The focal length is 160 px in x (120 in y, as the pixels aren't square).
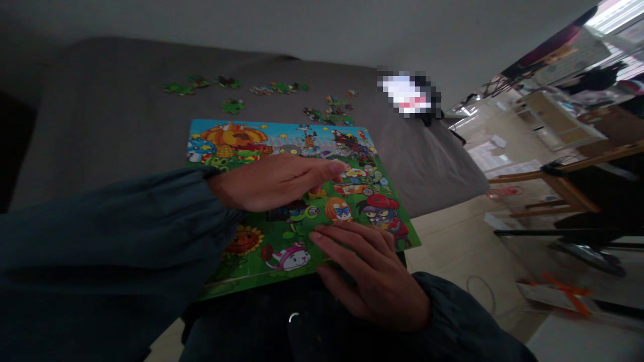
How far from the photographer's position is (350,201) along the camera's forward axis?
242 mm

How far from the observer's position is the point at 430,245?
105.8cm

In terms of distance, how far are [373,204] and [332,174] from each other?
13.3 cm

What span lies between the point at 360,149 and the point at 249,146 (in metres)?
0.190

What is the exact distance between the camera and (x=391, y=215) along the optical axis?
24.9cm

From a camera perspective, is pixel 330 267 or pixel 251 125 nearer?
pixel 330 267

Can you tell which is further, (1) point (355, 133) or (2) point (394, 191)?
(1) point (355, 133)

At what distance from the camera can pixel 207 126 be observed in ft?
0.794

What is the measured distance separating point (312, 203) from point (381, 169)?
151 millimetres

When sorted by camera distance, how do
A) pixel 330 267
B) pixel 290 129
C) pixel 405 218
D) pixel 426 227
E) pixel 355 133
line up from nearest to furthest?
1. pixel 330 267
2. pixel 405 218
3. pixel 290 129
4. pixel 355 133
5. pixel 426 227

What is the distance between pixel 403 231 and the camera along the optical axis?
0.240 m

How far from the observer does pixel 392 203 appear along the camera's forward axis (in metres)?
0.261

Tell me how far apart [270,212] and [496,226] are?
1940mm

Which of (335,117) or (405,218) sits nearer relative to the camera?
(405,218)

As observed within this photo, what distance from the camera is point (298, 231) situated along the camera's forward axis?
0.670 feet

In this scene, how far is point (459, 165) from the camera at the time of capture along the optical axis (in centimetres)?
36.9

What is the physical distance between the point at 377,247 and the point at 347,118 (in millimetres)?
319

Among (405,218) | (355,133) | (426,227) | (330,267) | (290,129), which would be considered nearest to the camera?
(330,267)

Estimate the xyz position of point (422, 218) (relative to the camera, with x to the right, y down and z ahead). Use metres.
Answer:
(0.689, 0.353, 1.155)

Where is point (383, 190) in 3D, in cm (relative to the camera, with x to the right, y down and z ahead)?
(9.5, 1.9, 26.9)

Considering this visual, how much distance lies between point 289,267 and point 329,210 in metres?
0.099

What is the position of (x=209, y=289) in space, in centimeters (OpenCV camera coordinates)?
(-11.4, 13.9, 15.6)

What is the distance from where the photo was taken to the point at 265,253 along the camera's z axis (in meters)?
0.183
